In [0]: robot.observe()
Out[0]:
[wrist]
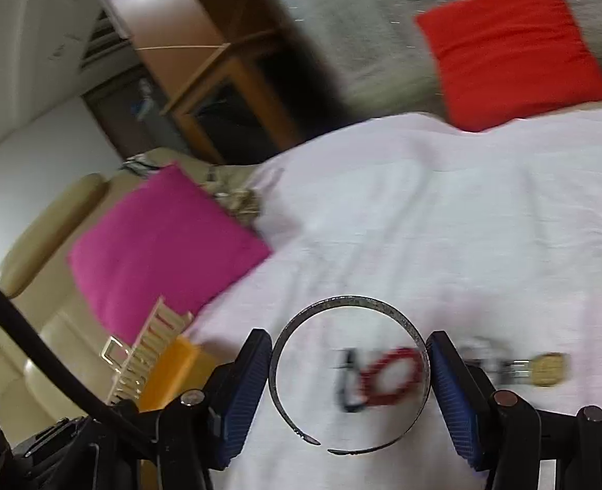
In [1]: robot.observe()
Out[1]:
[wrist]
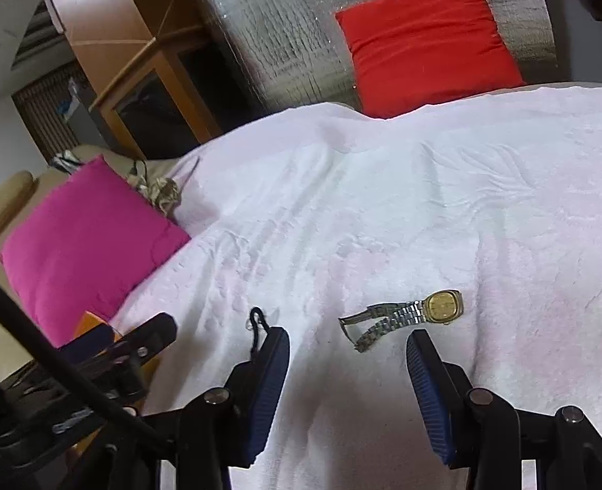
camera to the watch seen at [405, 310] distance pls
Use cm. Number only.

23.0

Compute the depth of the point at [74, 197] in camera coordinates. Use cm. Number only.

56.2

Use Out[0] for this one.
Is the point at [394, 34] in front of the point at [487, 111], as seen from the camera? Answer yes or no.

no

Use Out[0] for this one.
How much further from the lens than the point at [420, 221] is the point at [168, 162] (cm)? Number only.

61.7

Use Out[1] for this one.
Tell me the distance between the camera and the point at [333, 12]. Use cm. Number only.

74.3

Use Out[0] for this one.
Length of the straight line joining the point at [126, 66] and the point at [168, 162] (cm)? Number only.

397.4

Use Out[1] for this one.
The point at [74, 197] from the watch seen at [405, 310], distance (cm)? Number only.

68.1

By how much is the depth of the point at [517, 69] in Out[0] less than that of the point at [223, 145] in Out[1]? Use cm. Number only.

22.5

